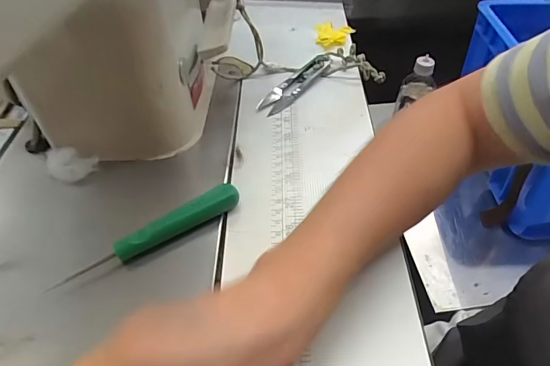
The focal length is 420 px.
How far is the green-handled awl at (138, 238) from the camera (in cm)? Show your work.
Endpoints: (51, 289), (236, 189)
True span ~ 13.6 cm
Span in pixels = sqrt((236 - 51)**2 + (289 - 189)**2) = 210 px
Distance from the camera = focal length * true span / span in pixels = 420 * 13.6 / 210 = 27.2 cm
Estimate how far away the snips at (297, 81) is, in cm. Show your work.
Endpoints: (256, 110), (329, 54)
True span ~ 8.8 cm
Span in pixels = sqrt((329 - 256)**2 + (110 - 54)**2) = 92 px
Distance from the camera = focal length * true span / span in pixels = 420 * 8.8 / 92 = 40.2 cm
